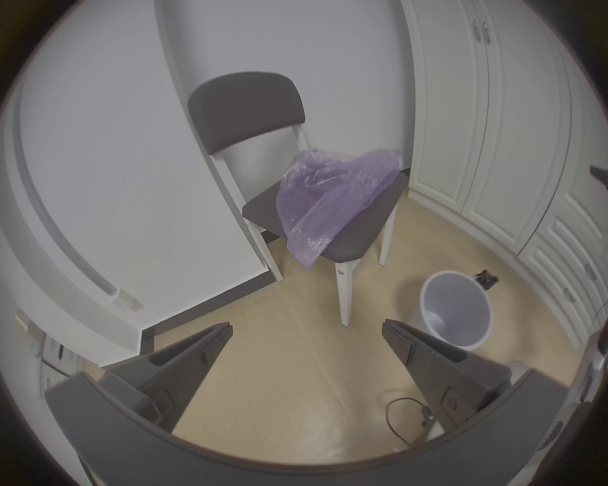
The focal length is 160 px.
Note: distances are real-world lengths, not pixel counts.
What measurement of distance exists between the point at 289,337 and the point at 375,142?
1.188 metres

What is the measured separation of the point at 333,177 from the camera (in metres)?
0.382

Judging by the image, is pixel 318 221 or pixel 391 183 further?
pixel 391 183

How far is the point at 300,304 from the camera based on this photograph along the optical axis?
67.4 cm

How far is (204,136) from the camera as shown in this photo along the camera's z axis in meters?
0.325

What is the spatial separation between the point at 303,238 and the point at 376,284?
0.533m

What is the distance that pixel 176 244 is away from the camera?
0.477 m

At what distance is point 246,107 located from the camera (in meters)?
0.359

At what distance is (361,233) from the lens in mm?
286

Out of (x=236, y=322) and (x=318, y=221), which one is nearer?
(x=318, y=221)

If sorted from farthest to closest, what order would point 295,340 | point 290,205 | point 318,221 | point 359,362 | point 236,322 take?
point 236,322
point 295,340
point 359,362
point 290,205
point 318,221

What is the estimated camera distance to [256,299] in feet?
2.394

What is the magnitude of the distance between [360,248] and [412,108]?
4.420 feet

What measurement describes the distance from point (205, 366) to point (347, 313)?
46.4 centimetres

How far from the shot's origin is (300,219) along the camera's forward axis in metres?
0.290

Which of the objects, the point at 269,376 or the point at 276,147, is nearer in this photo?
the point at 269,376

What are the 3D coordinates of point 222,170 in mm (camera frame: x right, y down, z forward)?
(-227, -207, 409)

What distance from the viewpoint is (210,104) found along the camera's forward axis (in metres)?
0.296

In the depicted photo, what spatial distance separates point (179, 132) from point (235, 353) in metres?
0.781

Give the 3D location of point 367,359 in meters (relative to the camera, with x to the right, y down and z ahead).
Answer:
(0.220, 0.395, 0.466)

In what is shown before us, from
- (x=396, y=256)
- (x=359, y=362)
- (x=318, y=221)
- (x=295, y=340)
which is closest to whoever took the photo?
(x=318, y=221)

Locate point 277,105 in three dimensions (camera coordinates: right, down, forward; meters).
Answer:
(-0.080, -0.442, 0.421)

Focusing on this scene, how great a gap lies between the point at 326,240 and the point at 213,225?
16.35 inches
